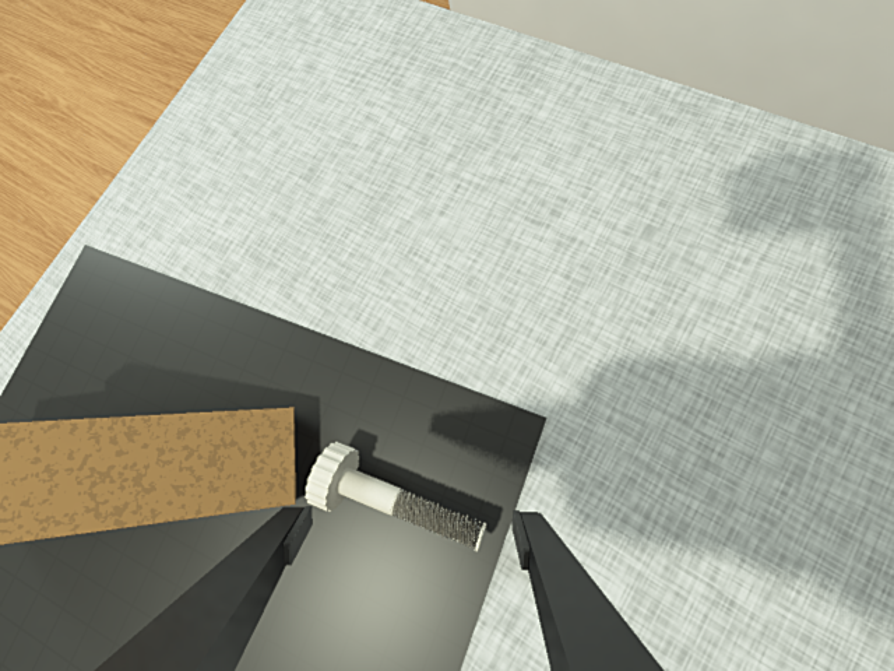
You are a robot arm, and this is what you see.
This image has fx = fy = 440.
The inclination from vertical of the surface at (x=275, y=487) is 58 deg.
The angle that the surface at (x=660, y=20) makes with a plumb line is 0 deg.
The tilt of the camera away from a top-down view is 17 deg.
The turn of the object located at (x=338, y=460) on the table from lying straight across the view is 19 deg.
